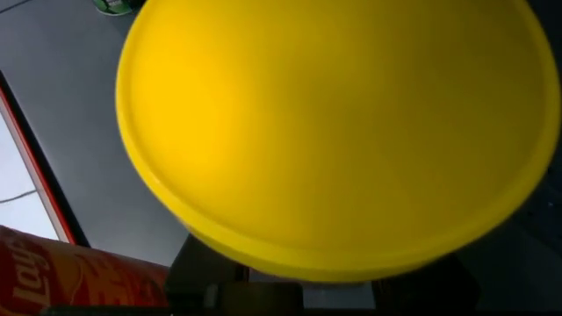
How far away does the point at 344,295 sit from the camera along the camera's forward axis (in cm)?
21.4

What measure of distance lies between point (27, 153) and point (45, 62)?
12.9 centimetres

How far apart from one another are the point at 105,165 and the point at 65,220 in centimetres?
5.8

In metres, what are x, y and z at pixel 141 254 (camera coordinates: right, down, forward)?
(-0.114, 0.080, 0.238)

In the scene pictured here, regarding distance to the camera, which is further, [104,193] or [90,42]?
[90,42]

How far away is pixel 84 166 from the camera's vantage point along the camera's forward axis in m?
0.28

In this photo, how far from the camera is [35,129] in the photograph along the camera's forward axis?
30.3 cm

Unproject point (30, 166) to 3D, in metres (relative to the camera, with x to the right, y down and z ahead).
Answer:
(-0.247, 0.008, 0.286)

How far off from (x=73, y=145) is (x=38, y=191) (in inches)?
2.07

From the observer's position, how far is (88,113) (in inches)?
12.26

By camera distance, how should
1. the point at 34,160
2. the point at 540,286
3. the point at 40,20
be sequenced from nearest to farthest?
the point at 540,286 < the point at 34,160 < the point at 40,20

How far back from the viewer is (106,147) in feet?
0.95

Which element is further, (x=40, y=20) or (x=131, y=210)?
(x=40, y=20)

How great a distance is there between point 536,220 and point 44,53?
54.3cm

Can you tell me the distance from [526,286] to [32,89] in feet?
1.69

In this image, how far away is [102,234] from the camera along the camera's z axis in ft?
0.81

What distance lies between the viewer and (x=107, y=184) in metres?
0.27

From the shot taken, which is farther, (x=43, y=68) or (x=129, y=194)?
(x=43, y=68)

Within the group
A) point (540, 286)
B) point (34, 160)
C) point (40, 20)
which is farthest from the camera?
point (40, 20)

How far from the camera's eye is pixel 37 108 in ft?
1.04

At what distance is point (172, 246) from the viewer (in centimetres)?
24.1

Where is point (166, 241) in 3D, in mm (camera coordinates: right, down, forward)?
(-95, 71, 243)

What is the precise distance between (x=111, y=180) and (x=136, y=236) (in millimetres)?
65
